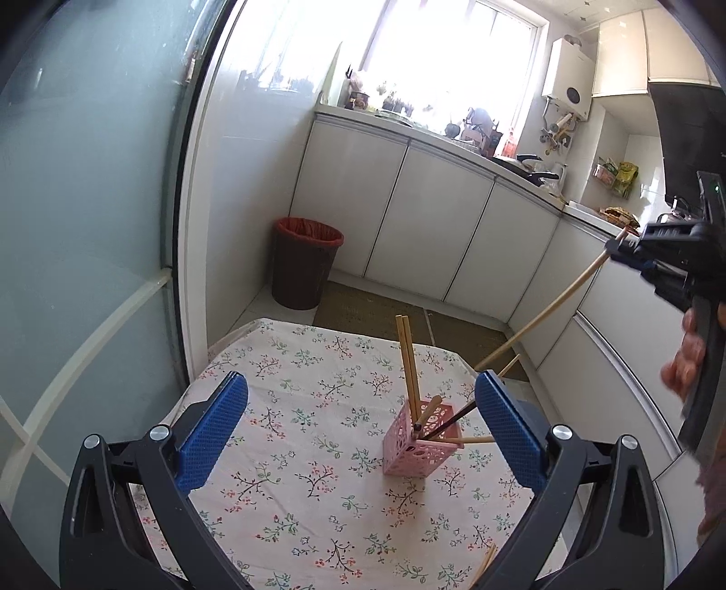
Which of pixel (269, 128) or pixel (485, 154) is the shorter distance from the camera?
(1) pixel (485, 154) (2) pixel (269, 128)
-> 2
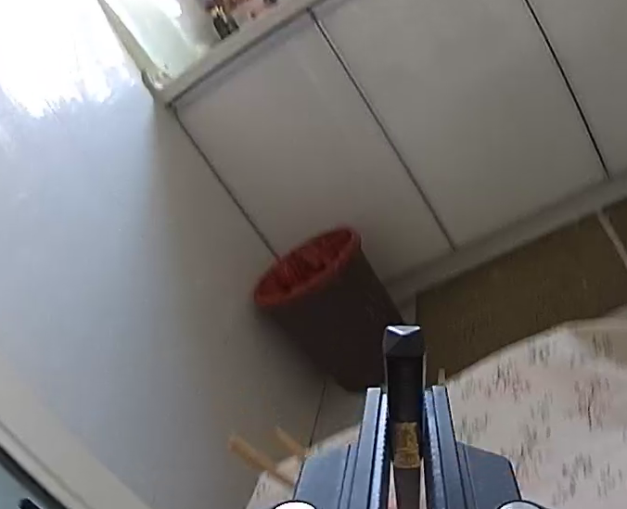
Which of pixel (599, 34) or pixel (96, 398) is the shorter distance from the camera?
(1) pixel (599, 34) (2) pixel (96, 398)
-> 2
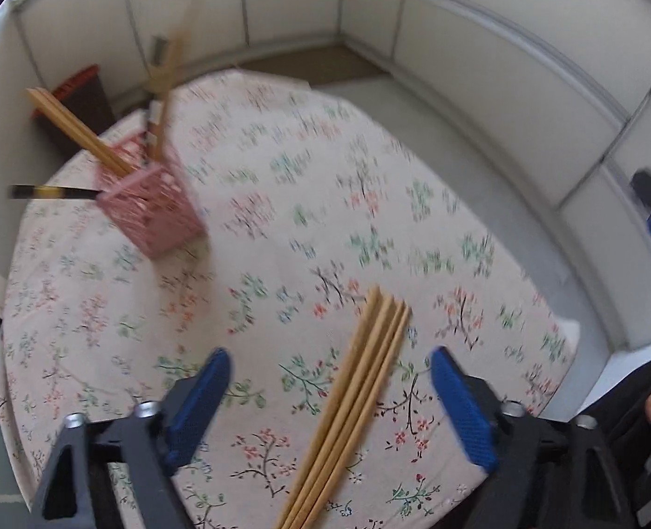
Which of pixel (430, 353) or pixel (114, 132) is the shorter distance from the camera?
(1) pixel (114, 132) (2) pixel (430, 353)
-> 2
